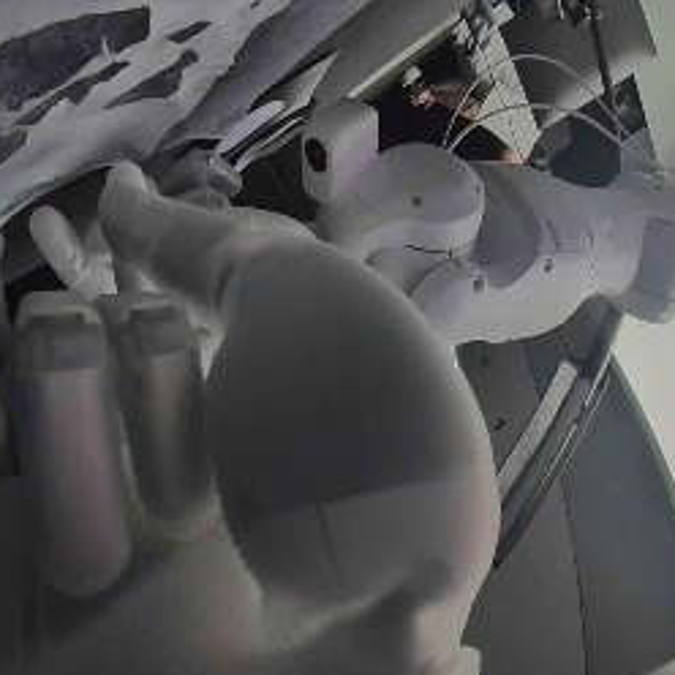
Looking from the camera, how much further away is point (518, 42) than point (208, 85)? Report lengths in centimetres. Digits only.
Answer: 85.7
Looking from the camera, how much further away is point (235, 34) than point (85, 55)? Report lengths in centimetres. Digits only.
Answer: 6.3
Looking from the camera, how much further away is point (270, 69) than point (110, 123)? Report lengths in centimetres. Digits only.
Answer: 9.7
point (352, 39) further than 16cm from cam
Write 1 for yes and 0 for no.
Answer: 1
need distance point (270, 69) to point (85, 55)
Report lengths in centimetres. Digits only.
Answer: 17.3
